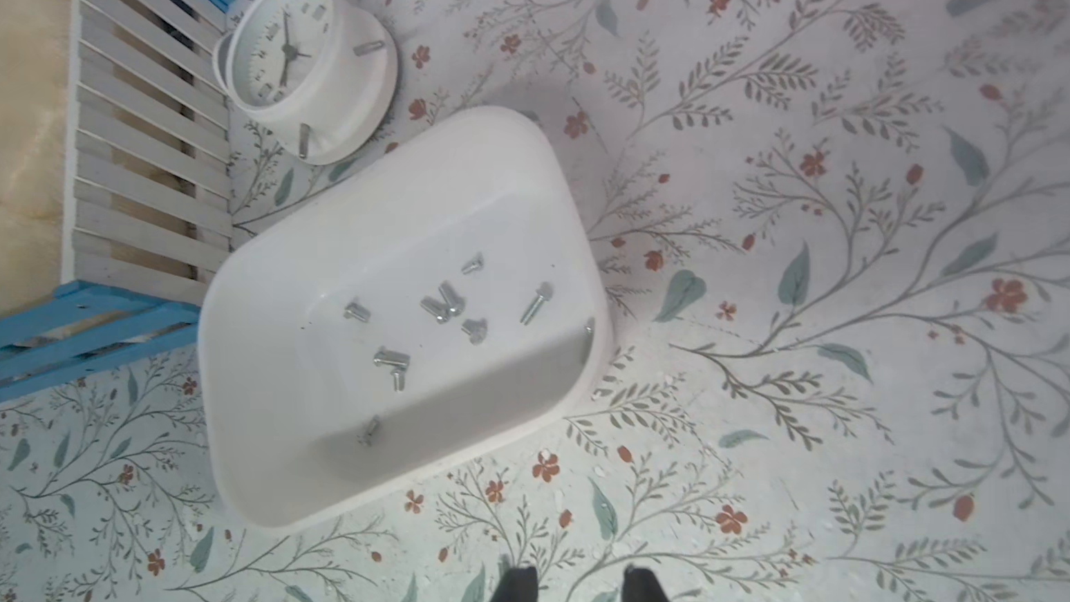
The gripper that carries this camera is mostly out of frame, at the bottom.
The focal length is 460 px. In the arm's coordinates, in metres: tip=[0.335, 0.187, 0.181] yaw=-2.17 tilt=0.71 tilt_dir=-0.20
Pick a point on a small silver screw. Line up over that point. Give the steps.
Small silver screw: pixel (543, 291)
Where the gripper would land: (679, 490)
Gap right in the picture ≈ -0.079 m
Gap up in the picture ≈ 0.108 m
Picture right, in the arm's axes = (cos(yaw), sin(yaw)) = (cos(-2.17), sin(-2.17)) = (-0.564, -0.826)
Picture up, in the arm's axes = (-sin(yaw), cos(yaw)) = (0.826, -0.564)
Move = gap right × picture right + gap up × picture up = -0.079 × (-0.564, -0.826) + 0.108 × (0.826, -0.564) = (0.134, 0.004) m
Goal = tip + move = (0.335, 0.187) + (0.134, 0.004) = (0.469, 0.191) m
Distance to move = √(0.134² + 0.004²) = 0.134 m
Lined up before the move (within 0.02 m)? 0.134 ≥ 0.02, so no
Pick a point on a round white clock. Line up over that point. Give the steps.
Round white clock: pixel (308, 57)
Where the gripper would land: (679, 490)
Gap right in the picture ≈ -0.232 m
Gap up in the picture ≈ 0.260 m
Picture right, in the arm's axes = (cos(yaw), sin(yaw)) = (cos(-2.17), sin(-2.17)) = (-0.564, -0.826)
Picture up, in the arm's axes = (-sin(yaw), cos(yaw)) = (0.826, -0.564)
Move = gap right × picture right + gap up × picture up = -0.232 × (-0.564, -0.826) + 0.260 × (0.826, -0.564) = (0.346, 0.045) m
Goal = tip + move = (0.335, 0.187) + (0.346, 0.045) = (0.681, 0.232) m
Distance to move = √(0.346² + 0.045²) = 0.349 m
Lined up before the move (within 0.02 m)? 0.349 ≥ 0.02, so no
